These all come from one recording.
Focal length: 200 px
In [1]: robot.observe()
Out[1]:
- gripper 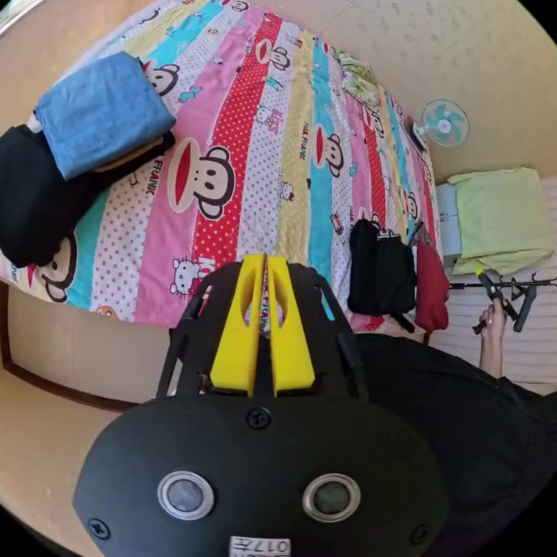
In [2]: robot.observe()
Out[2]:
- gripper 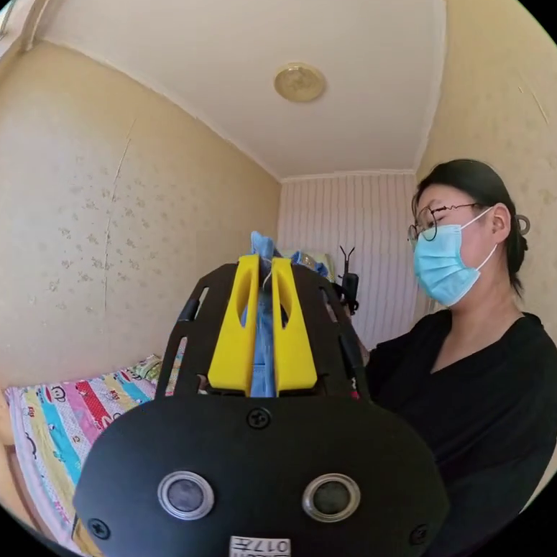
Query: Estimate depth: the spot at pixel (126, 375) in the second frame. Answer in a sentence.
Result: From the lens, the spot at pixel (126, 375) in the second frame is about 1.237 metres away.
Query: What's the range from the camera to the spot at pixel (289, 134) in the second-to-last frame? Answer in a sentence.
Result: The estimated depth of the spot at pixel (289, 134) in the second-to-last frame from the camera is 0.576 metres.
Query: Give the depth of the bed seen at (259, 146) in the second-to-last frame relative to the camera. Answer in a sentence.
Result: Relative to the camera, the bed seen at (259, 146) in the second-to-last frame sits at a depth of 0.522 metres.
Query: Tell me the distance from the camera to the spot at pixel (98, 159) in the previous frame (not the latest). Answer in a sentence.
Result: The camera sees the spot at pixel (98, 159) in the previous frame (not the latest) at a depth of 0.243 metres.
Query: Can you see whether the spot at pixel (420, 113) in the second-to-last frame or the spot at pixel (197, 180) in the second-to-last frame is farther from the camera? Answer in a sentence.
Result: Between the spot at pixel (420, 113) in the second-to-last frame and the spot at pixel (197, 180) in the second-to-last frame, the greater distance from the camera belongs to the spot at pixel (420, 113) in the second-to-last frame.
